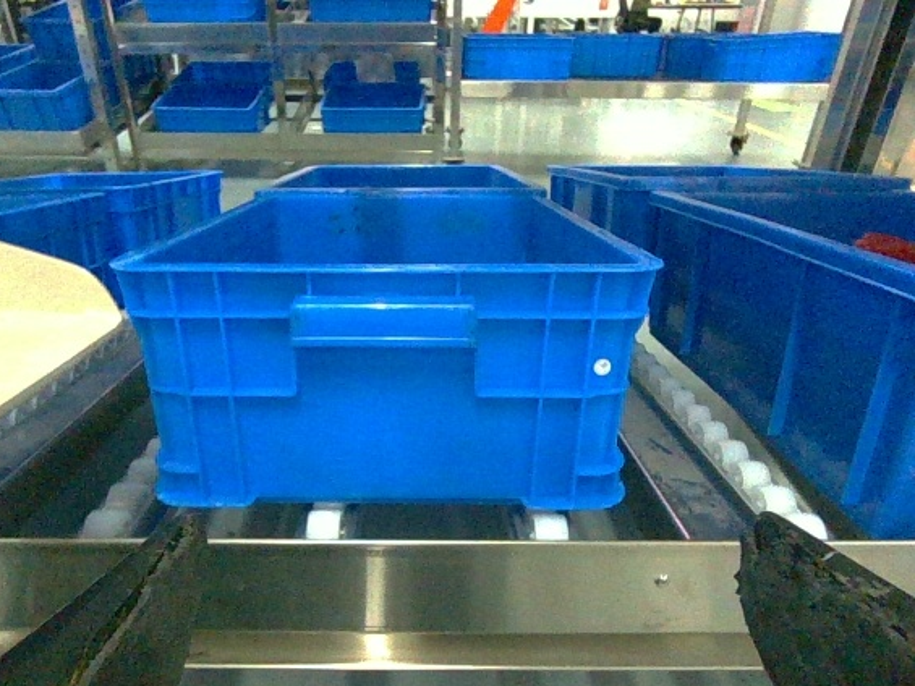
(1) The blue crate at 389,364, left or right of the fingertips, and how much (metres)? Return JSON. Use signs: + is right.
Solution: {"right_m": -0.025}
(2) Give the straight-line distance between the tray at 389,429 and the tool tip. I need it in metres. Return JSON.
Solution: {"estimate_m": 0.307}
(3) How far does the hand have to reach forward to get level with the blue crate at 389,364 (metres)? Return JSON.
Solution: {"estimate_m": 0.270}
